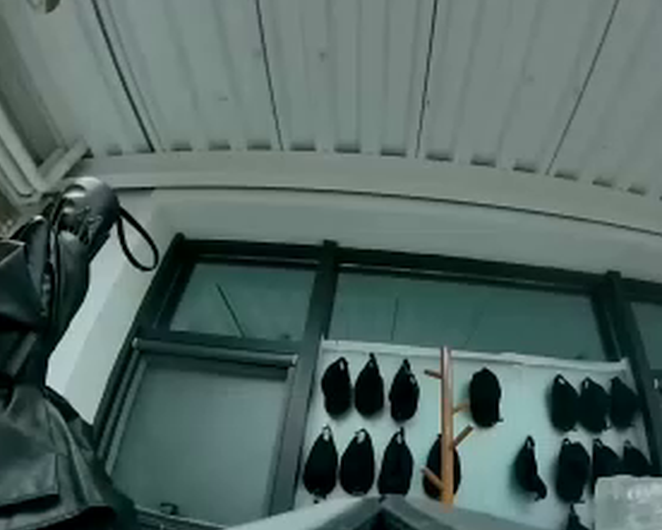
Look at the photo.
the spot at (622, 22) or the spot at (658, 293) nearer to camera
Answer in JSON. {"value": "spot at (622, 22)"}
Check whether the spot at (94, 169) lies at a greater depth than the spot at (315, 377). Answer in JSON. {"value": true}
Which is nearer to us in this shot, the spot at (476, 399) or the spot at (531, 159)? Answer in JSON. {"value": "spot at (476, 399)"}
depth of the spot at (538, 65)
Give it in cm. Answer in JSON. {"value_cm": 135}
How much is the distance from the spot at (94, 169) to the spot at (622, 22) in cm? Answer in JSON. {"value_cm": 275}
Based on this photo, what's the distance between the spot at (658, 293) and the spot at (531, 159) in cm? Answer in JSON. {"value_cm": 123}
